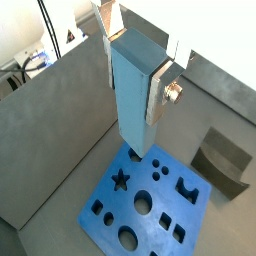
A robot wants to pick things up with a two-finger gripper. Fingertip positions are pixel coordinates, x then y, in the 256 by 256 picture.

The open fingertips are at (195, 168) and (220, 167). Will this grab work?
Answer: Yes

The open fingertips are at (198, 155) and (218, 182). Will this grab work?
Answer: No

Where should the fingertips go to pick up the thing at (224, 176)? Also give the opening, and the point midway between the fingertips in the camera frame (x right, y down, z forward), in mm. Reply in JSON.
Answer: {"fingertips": [[220, 191], [226, 171]], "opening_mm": 50, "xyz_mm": [248, 98, 391]}

